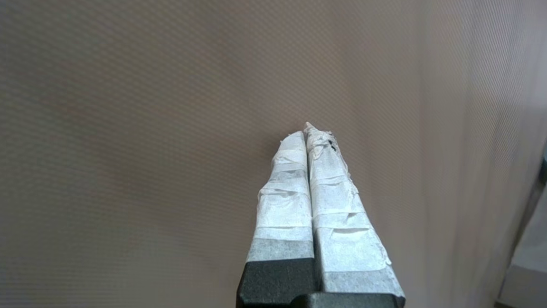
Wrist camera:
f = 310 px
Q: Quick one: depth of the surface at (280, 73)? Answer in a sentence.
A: Relative to the camera, the surface at (280, 73) sits at a depth of 0.162 m.
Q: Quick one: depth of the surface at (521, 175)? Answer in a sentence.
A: Relative to the camera, the surface at (521, 175) sits at a depth of 0.397 m.
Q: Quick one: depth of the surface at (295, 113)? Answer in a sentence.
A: Relative to the camera, the surface at (295, 113) sits at a depth of 0.175 m.
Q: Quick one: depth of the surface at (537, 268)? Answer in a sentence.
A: Relative to the camera, the surface at (537, 268) sits at a depth of 0.495 m.
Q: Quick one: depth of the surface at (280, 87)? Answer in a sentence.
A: Relative to the camera, the surface at (280, 87) sits at a depth of 0.165 m.
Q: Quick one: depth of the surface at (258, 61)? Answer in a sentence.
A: Relative to the camera, the surface at (258, 61) sits at a depth of 0.153 m.
